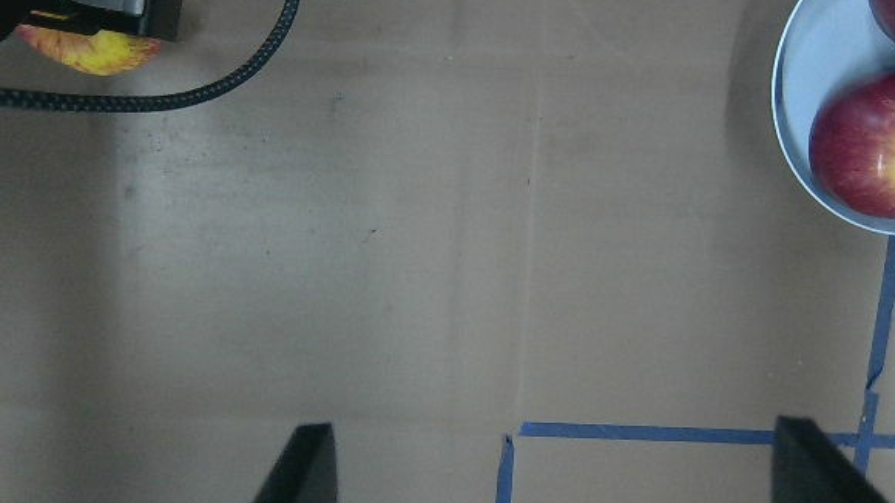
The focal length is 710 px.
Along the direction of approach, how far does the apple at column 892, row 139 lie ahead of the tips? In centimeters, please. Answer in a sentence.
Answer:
Only counting the approach direction, the apple at column 892, row 139 is forward of the fingertip plane by 21.2 cm.
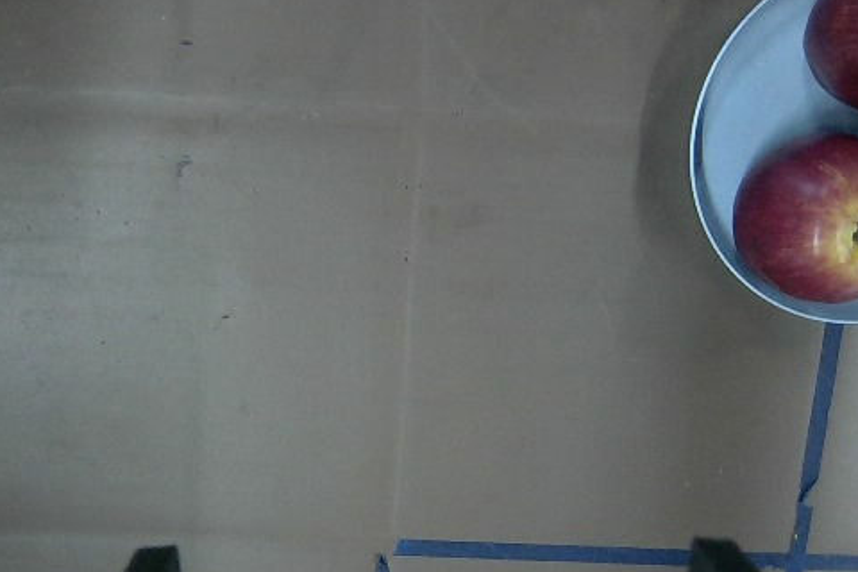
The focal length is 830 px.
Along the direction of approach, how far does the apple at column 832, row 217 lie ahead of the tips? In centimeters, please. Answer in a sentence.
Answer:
Only counting the approach direction, the apple at column 832, row 217 is forward of the fingertip plane by 21.0 cm.
